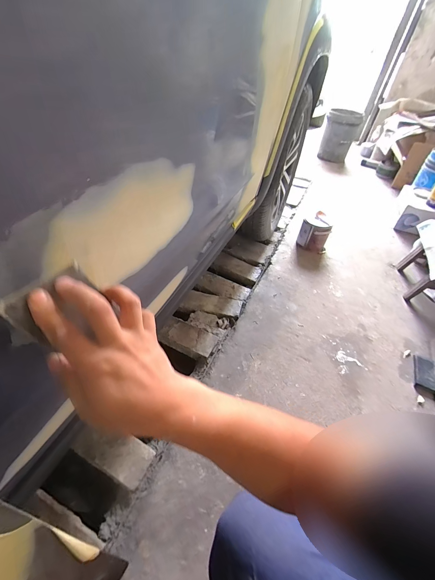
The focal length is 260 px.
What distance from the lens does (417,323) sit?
110.7cm

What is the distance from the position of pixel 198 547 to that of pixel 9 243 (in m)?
0.77

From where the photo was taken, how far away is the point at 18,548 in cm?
16.9

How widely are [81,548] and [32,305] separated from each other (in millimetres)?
186

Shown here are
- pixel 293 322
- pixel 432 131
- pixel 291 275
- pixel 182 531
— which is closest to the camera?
pixel 182 531

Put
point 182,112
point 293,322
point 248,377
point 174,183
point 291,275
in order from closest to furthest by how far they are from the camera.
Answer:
point 174,183 → point 182,112 → point 248,377 → point 293,322 → point 291,275

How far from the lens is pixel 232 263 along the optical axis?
138.2 cm

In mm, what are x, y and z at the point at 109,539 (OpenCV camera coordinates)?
(-265, 611, 626)

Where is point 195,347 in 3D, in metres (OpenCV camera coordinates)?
(-0.084, 0.217, 0.960)

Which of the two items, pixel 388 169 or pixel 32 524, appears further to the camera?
pixel 388 169

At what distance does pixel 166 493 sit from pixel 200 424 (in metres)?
0.61

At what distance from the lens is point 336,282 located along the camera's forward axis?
1.24 m

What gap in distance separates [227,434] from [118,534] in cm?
65.9

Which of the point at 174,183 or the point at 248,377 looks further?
the point at 248,377

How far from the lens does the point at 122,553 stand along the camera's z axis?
593 millimetres

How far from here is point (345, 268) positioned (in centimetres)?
130.3

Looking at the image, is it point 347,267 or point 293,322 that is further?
point 347,267

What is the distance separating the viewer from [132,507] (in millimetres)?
662

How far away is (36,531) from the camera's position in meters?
0.17

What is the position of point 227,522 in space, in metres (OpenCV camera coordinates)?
(0.018, 0.404, 0.445)

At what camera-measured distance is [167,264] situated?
42.3 centimetres

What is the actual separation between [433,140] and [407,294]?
5.354ft

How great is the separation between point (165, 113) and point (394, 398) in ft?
3.56
